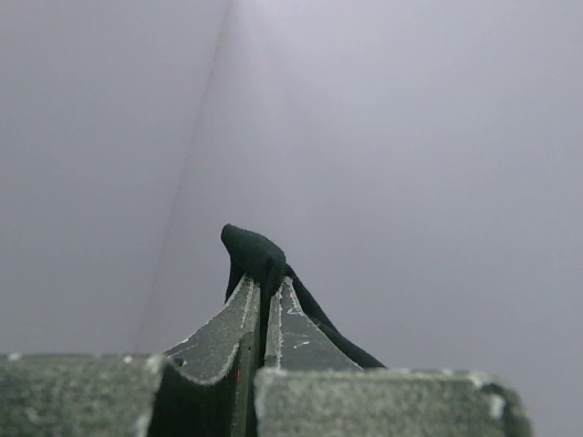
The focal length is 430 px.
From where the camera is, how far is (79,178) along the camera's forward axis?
0.579 meters

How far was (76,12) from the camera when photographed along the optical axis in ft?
1.692

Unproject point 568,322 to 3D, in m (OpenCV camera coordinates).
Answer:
(0.313, 0.118, 0.484)

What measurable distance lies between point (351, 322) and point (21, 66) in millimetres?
521

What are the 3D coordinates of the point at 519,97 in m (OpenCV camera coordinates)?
(0.265, -0.140, 0.506)

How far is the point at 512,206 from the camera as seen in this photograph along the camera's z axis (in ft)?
1.686

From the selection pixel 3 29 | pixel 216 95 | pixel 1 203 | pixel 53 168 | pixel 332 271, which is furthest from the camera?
pixel 216 95

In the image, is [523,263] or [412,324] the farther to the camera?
[412,324]

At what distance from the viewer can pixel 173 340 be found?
77.4cm

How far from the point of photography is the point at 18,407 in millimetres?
31

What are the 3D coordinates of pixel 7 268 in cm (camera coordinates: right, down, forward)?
(-35.3, 6.2, 52.8)

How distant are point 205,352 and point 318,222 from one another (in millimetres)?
566

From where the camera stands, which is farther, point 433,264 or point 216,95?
point 216,95

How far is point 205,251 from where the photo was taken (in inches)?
28.98

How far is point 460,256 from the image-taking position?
1.799 ft

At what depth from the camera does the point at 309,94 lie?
2.105ft

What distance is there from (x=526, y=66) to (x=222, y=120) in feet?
1.428

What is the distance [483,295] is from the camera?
535 millimetres

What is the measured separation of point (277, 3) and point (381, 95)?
0.224 meters

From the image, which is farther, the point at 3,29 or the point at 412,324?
the point at 412,324

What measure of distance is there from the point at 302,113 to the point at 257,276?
541 millimetres

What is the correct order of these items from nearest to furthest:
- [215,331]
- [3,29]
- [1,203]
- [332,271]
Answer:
[215,331] → [3,29] → [1,203] → [332,271]

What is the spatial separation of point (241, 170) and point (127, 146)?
0.574 ft
